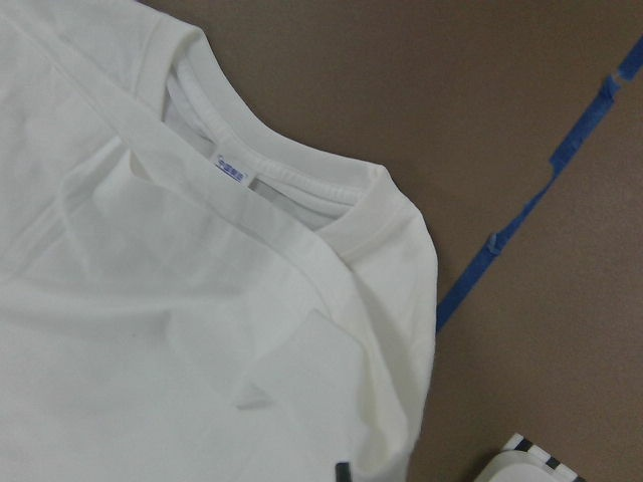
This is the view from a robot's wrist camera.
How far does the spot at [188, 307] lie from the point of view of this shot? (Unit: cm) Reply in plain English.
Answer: I'd estimate 29.1 cm.
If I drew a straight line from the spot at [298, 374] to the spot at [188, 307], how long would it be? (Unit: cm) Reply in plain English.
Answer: Roughly 8.8 cm.
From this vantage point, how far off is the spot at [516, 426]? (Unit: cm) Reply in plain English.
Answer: Maybe 28.9 cm.
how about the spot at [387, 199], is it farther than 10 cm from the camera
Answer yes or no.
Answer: yes
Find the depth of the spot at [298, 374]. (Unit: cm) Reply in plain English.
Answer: Estimated at 25.0 cm.
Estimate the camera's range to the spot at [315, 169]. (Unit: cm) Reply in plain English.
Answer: 29.2 cm from the camera.
